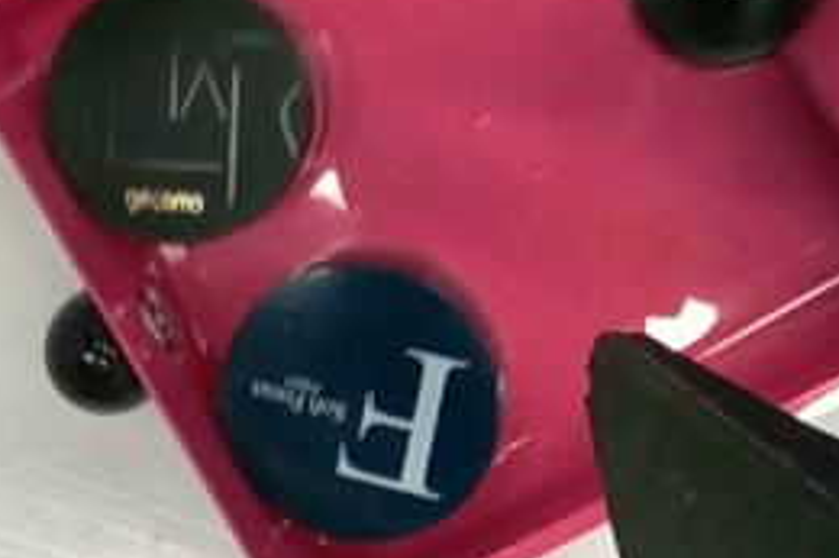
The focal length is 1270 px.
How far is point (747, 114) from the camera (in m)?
0.281
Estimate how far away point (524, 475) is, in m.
0.298
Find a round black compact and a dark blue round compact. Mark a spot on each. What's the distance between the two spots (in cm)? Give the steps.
Round black compact: at (185, 108), depth: about 28.3 cm
Dark blue round compact: at (363, 391), depth: about 28.0 cm
Offset in the image plane: about 7.4 cm
Depth offset = 28.3 - 28.0 = 0.3 cm
Straight-line distance = sqrt(offset in the image plane^2 + depth offset^2) = sqrt(7.4^2 + 0.3^2) = 7.4 cm
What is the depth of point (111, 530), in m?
0.351
